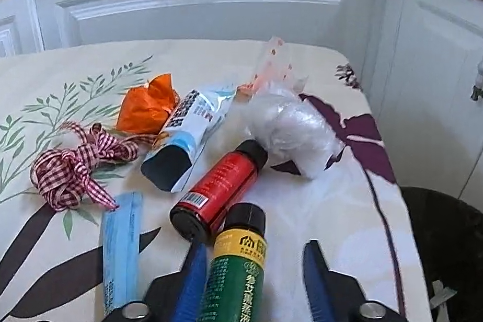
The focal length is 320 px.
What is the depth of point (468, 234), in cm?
42.2
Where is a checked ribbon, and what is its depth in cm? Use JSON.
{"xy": [75, 168], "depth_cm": 16.3}
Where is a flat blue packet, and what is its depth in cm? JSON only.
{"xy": [122, 246], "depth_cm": 13.6}
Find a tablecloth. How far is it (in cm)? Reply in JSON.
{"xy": [56, 267], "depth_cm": 13.7}
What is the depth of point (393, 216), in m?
0.17
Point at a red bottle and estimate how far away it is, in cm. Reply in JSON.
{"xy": [221, 183], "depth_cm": 16.0}
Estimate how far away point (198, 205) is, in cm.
14.6
